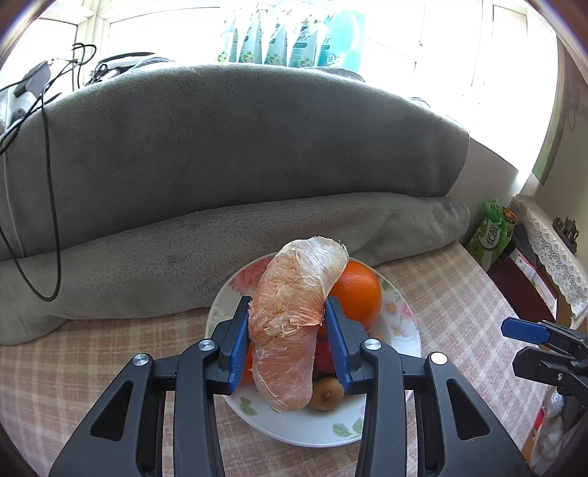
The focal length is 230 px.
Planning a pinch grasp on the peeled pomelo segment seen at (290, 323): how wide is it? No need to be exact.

0.03 meters

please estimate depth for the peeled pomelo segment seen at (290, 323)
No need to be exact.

0.09 meters

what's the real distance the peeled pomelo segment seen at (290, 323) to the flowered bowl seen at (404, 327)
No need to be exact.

0.14 meters

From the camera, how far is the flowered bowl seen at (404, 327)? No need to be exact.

0.18 meters

